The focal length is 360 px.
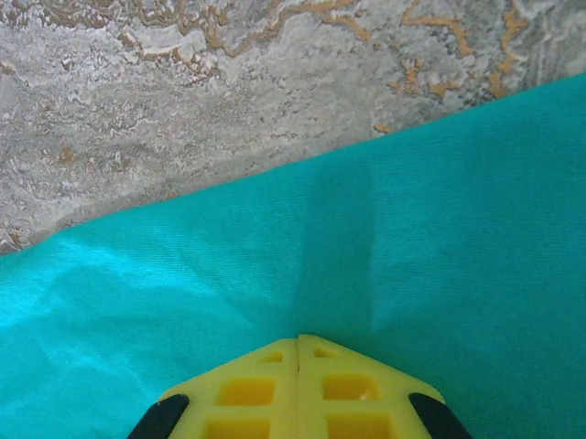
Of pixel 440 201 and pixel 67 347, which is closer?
pixel 440 201

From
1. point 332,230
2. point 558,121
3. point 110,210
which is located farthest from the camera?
point 110,210

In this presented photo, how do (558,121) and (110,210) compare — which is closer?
(558,121)

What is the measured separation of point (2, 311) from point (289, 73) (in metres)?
0.14

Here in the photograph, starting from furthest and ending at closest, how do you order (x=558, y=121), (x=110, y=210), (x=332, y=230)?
(x=110, y=210)
(x=332, y=230)
(x=558, y=121)

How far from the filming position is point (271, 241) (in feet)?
0.30

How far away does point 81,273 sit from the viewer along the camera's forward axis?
11.8 centimetres

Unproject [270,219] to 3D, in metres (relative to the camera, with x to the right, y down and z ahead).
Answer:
(-0.006, 0.000, 0.091)

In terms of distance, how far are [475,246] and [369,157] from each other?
0.095 feet

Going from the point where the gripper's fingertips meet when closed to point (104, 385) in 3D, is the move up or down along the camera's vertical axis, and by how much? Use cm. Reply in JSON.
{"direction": "down", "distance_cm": 2.2}

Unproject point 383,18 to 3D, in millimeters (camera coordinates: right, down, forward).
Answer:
(19, -42, 74)

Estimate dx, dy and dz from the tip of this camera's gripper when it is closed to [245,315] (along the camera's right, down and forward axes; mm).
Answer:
(-14, -9, 5)

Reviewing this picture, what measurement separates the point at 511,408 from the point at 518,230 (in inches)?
1.56

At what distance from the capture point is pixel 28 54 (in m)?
0.12

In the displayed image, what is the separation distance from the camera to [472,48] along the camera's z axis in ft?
0.23

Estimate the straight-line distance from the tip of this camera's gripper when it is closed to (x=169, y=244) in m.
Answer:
0.05

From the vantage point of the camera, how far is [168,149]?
102mm

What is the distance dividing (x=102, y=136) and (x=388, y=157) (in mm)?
88

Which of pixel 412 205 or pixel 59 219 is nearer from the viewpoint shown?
pixel 412 205

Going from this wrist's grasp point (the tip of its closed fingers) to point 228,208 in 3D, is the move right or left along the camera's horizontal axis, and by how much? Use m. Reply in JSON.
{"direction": "left", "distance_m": 0.018}

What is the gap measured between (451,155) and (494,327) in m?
0.04

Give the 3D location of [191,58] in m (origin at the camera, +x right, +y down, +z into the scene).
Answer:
(-0.027, -0.043, 0.093)

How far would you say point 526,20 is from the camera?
0.213 feet

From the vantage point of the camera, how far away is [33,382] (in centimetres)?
13.6

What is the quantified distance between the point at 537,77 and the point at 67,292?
145mm

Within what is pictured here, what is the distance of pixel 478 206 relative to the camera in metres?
0.07

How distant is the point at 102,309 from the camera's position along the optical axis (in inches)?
4.63
